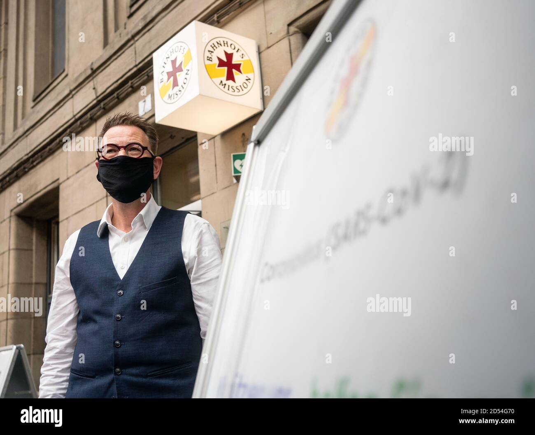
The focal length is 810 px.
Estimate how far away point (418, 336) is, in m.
1.129
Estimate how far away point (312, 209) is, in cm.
129.3
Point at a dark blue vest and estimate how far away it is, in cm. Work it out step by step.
Pixel: (134, 317)
Edges: (131, 396), (163, 206)
Span in the image = √((163 - 131)² + (396 - 206)²) = 193 px
True span ≈ 46.8 cm
Distance from the camera = focal length × true span / span in the image = 810 × 46.8 / 193 = 196.4 cm
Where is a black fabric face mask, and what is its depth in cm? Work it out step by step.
Pixel: (126, 176)
Edges: (96, 178), (153, 176)
Span in the image = √((153 - 96)² + (178 - 176)²) = 57 px
True span ≈ 15.7 cm
Distance from the camera = focal length × true span / span in the image = 810 × 15.7 / 57 = 223.1 cm
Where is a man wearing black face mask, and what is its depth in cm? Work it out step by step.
Pixel: (131, 284)
Edges: (118, 396), (148, 124)
Span in the image = √((148 - 118)² + (396 - 124)²) = 274 px
True span ≈ 68.4 cm
Distance from the camera = focal length × true span / span in the image = 810 × 68.4 / 274 = 202.2 cm
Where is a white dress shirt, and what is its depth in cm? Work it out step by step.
Pixel: (122, 258)
Edges: (40, 369), (209, 223)
Span in the image = √((209 - 40)² + (369 - 223)²) = 223 px
True span ≈ 58.1 cm
Distance from the camera = focal length × true span / span in the image = 810 × 58.1 / 223 = 211.0 cm
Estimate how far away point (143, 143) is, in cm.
222.8
